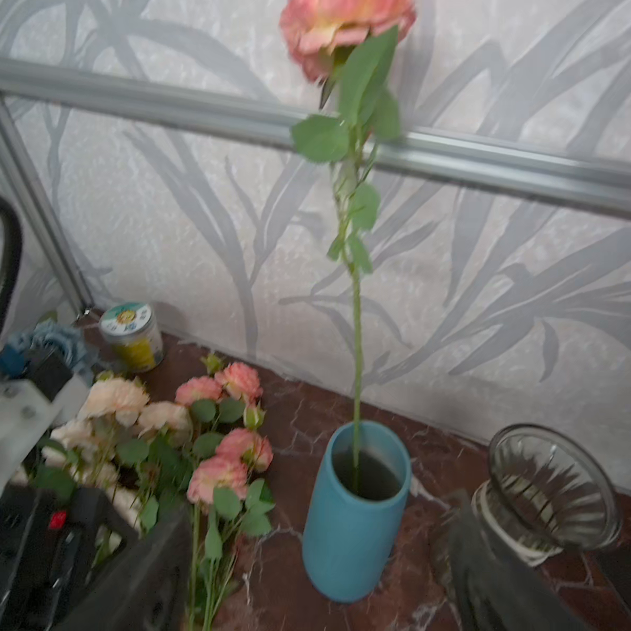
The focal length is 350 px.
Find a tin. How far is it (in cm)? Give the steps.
Pixel: (132, 338)
Edge pixels: (122, 305), (142, 372)
Apparent span = √((142 - 122)² + (372 - 305)²) = 70 px
True span ≈ 11.1 cm
Depth = focal length × true span / apparent span = 350 × 11.1 / 70 = 55.5 cm
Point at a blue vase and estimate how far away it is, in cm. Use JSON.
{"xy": [354, 507], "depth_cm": 27.0}
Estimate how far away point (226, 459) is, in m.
0.448
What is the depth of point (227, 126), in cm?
39.9
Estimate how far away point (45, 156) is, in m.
0.562
